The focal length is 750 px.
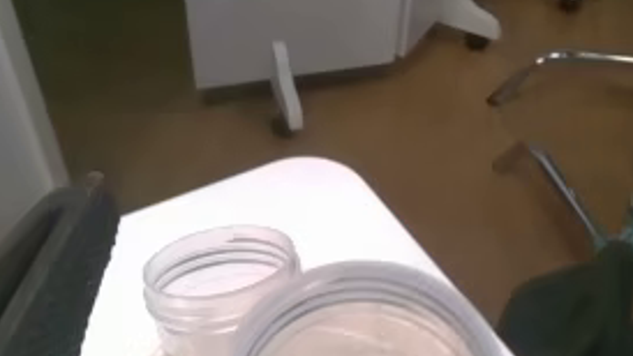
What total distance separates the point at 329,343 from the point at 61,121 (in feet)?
4.532

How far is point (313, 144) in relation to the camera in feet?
4.555

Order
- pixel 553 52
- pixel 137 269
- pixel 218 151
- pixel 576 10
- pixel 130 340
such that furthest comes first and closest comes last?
pixel 576 10 > pixel 553 52 > pixel 218 151 > pixel 137 269 > pixel 130 340

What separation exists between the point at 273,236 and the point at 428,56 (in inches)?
57.97

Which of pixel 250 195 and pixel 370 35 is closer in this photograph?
pixel 250 195

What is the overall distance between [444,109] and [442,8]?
0.803ft

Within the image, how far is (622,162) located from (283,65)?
65.0cm

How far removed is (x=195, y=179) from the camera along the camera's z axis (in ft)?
4.391

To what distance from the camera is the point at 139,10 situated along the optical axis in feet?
5.611

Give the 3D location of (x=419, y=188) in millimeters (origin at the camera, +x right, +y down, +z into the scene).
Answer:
(181, 20, 1315)

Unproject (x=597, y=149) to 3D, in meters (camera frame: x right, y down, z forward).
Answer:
(0.526, -0.053, 1.396)

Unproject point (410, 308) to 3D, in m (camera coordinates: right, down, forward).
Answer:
(0.021, 0.029, 0.162)

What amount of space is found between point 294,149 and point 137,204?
30.2 cm

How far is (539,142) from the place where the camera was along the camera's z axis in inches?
55.24

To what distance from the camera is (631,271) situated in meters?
0.940

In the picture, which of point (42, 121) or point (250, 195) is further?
point (42, 121)

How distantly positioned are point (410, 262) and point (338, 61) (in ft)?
3.957

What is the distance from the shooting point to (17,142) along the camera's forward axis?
3.054ft

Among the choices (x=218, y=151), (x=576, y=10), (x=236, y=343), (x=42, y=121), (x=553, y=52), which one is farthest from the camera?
(x=576, y=10)

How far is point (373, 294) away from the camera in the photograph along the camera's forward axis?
0.528ft

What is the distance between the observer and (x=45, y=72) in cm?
154.3

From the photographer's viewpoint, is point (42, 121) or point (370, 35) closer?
point (42, 121)

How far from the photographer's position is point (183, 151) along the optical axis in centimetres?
139.2
